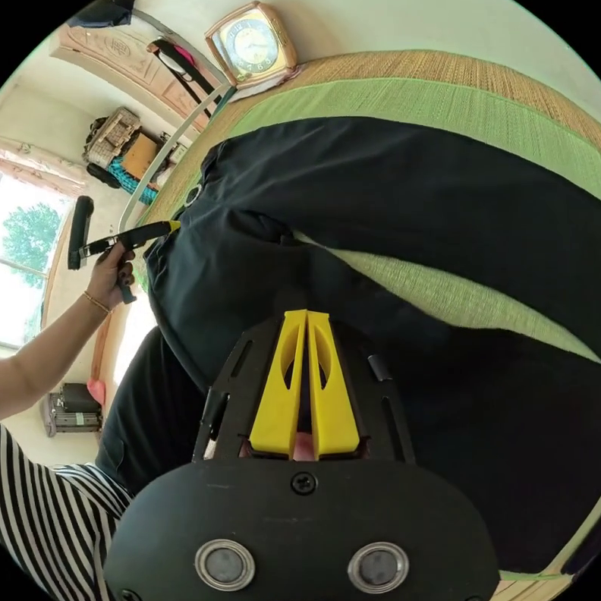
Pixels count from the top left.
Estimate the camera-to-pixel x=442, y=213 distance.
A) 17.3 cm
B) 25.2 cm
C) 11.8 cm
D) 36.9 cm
A
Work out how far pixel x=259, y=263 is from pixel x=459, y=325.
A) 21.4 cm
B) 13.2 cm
A
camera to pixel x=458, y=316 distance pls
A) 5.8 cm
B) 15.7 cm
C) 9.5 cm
B
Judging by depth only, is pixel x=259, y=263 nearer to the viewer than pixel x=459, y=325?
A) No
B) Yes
A
